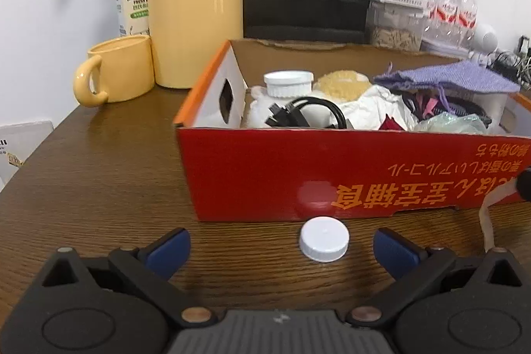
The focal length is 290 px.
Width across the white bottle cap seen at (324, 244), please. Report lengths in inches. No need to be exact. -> 1 in.
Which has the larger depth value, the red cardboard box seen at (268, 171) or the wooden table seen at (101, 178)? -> The wooden table.
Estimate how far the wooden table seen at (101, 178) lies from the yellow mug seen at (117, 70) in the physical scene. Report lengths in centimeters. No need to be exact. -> 18 cm.
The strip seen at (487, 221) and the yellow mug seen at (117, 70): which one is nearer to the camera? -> The strip.
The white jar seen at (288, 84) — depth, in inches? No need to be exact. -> 9 in.
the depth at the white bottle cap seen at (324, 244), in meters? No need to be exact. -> 0.16 m.
